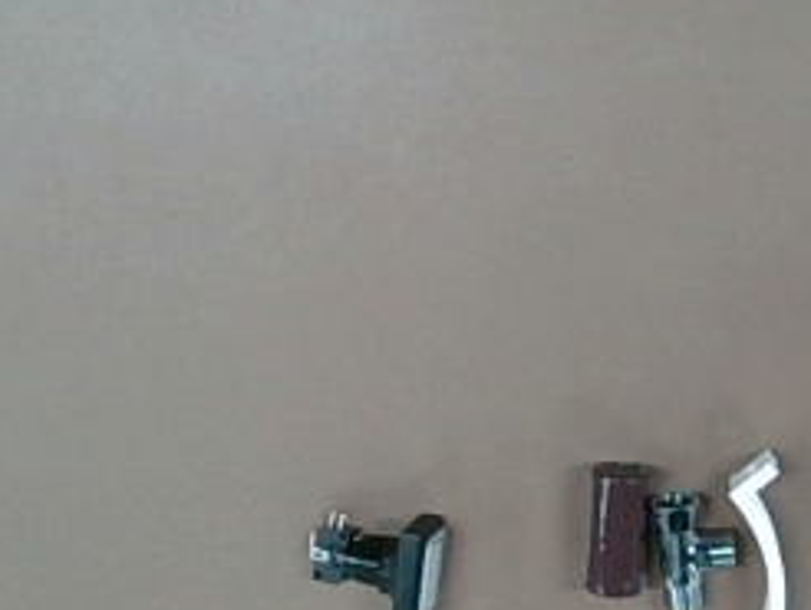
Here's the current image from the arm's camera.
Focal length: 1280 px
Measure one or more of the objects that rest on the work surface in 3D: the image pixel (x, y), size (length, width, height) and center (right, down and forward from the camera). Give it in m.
1. dark brown cylinder: [618, 489], [0.063, 0.024, 0.026], [0.103, 0.107, 0.613] m

